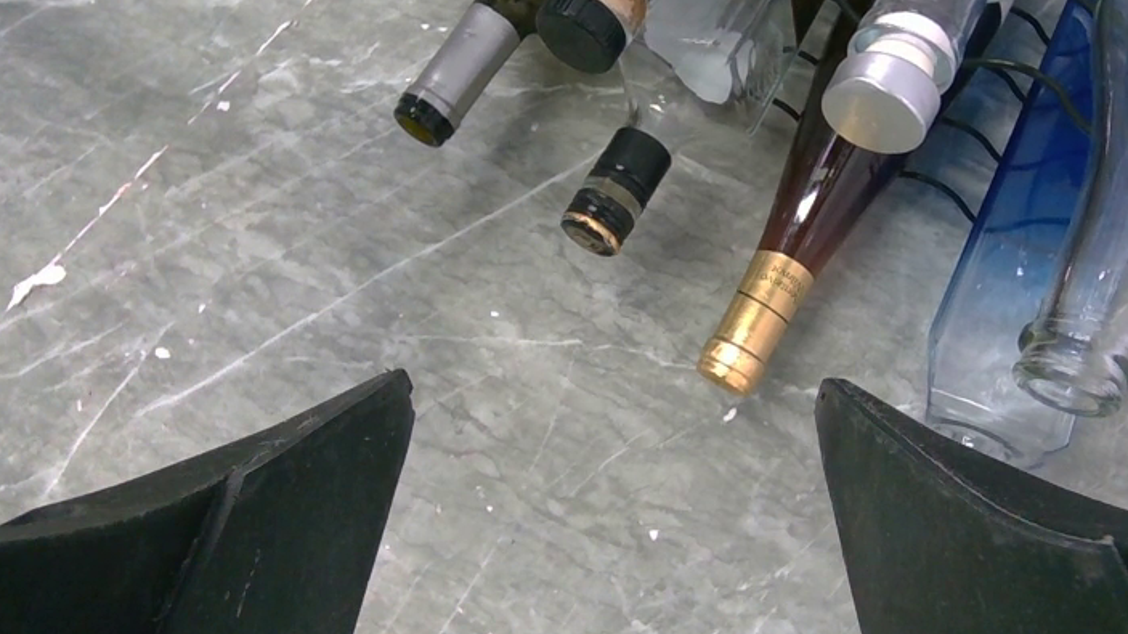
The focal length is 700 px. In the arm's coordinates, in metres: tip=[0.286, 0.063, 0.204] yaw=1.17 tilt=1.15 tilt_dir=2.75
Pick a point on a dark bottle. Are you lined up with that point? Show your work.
Dark bottle: at (835, 178)
Where the gripper would land if lowered straight down: (633, 455)
Offset right in the image: about 0.095 m
Offset up in the image: about 0.120 m
Image right, in the arm's axes = (cos(yaw), sin(yaw)) = (cos(1.17), sin(1.17)) = (0.390, 0.921)
Image up, in the arm's axes = (-sin(yaw), cos(yaw)) = (-0.921, 0.390)
Move = offset right * image right + offset up * image up = 0.095 * (0.390, 0.921) + 0.120 * (-0.921, 0.390) = (-0.073, 0.134) m
Goal = tip + move = (0.286, 0.063) + (-0.073, 0.134) = (0.213, 0.197) m
Distance to move = sqrt((-0.073)^2 + 0.134^2) = 0.153 m
Lined up (within 0.02 m)? 0.153 >= 0.02, so no
